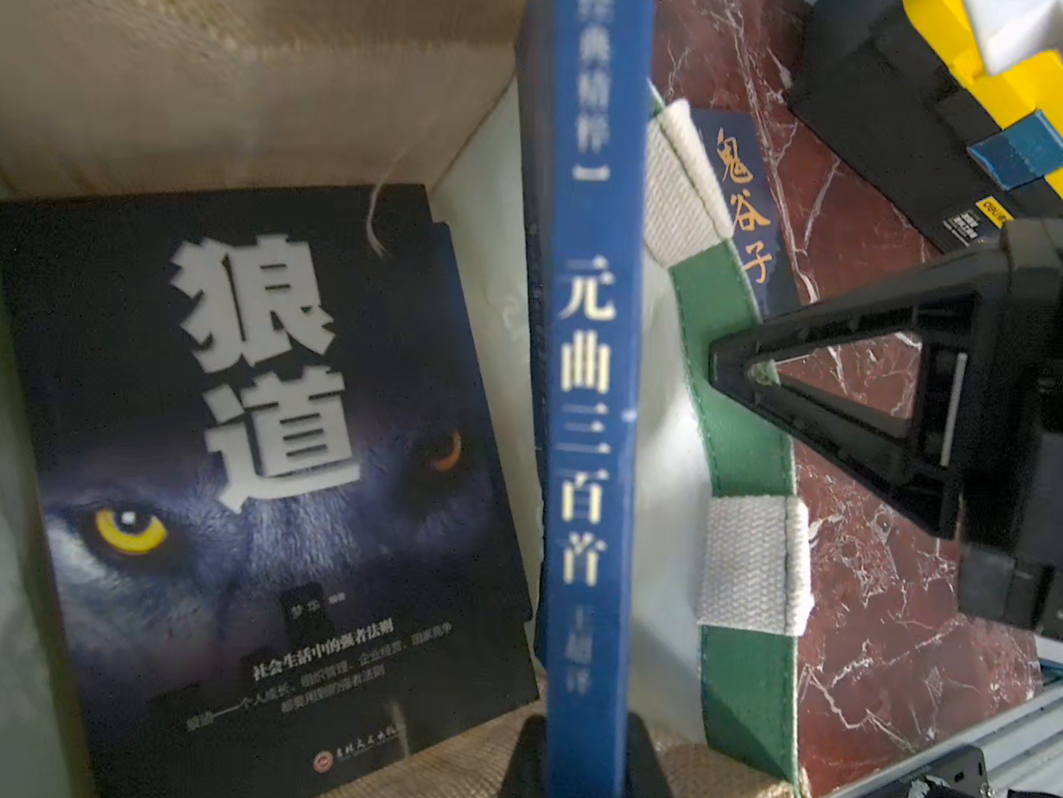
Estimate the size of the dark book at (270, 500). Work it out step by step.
Real span ~ 20.6 cm
Edge pixels: (205, 193), (332, 786)
Apparent span = sqrt((332 - 205)**2 + (786 - 193)**2) = 606 px
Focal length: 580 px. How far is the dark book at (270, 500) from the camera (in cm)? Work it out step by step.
Depth = focal length * real span / apparent span = 580 * 20.6 / 606 = 19.7 cm
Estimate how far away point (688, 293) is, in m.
0.184
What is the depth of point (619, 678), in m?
0.068
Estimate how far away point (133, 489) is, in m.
0.195
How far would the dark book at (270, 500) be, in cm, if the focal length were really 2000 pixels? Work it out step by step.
Depth = focal length * real span / apparent span = 2000 * 20.6 / 606 = 68.0 cm
